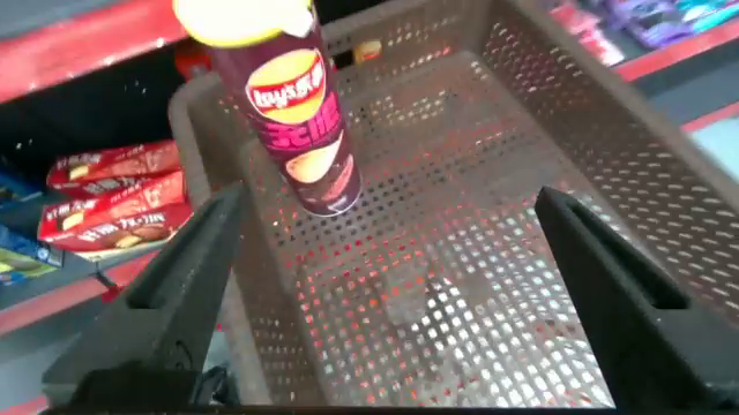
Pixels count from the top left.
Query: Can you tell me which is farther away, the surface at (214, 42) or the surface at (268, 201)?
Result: surface at (268, 201)
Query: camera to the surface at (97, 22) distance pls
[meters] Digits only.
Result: 0.323
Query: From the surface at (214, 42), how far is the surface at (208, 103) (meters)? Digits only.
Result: 0.184
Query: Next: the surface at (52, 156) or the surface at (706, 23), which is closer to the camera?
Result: surface at (706, 23)
